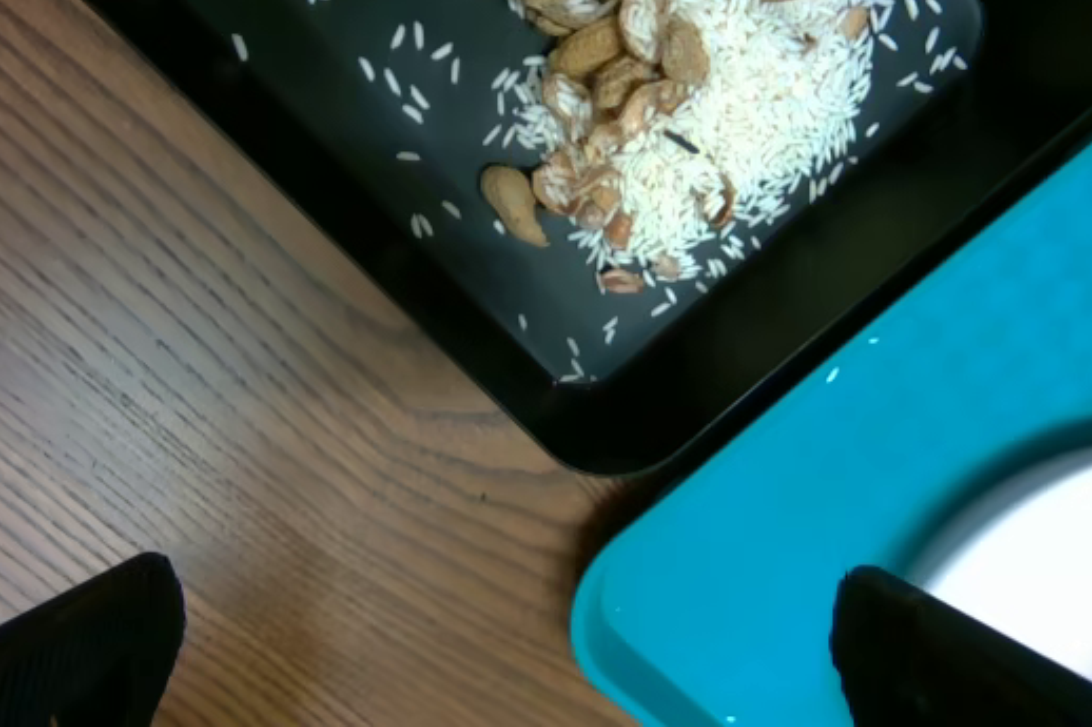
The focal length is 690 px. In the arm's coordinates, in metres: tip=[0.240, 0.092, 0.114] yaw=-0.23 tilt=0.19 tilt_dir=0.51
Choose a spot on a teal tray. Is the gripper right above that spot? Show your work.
Teal tray: at (1017, 365)
Where the gripper would land: (459, 377)
Gap right in the picture ≈ 0.199 m
Gap up in the picture ≈ -0.018 m
Picture right, in the arm's axes = (cos(yaw), sin(yaw)) = (cos(-0.23), sin(-0.23)) = (0.974, -0.228)
Picture up, in the arm's axes = (-sin(yaw), cos(yaw)) = (0.228, 0.974)
Move = gap right × picture right + gap up × picture up = 0.199 × (0.974, -0.228) + (-0.018) × (0.228, 0.974) = (0.190, -0.063) m
Goal = tip + move = (0.240, 0.092) + (0.190, -0.063) = (0.430, 0.029) m
Distance to move = √(0.190² + (-0.063)²) = 0.200 m
Lined up (within 0.02 m)? 0.200 ≥ 0.02, so no
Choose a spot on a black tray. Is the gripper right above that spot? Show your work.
Black tray: at (730, 355)
Where the gripper would land: (459, 377)
Gap right in the picture ≈ 0.081 m
Gap up in the picture ≈ -0.002 m
Picture right, in the arm's axes = (cos(yaw), sin(yaw)) = (cos(-0.23), sin(-0.23)) = (0.974, -0.228)
Picture up, in the arm's axes = (-sin(yaw), cos(yaw)) = (0.228, 0.974)
Move = gap right × picture right + gap up × picture up = 0.081 × (0.974, -0.228) + (-0.002) × (0.228, 0.974) = (0.078, -0.020) m
Goal = tip + move = (0.240, 0.092) + (0.078, -0.020) = (0.318, 0.072) m
Distance to move = √(0.078² + (-0.020)²) = 0.081 m
Lined up (within 0.02 m)? 0.081 ≥ 0.02, so no
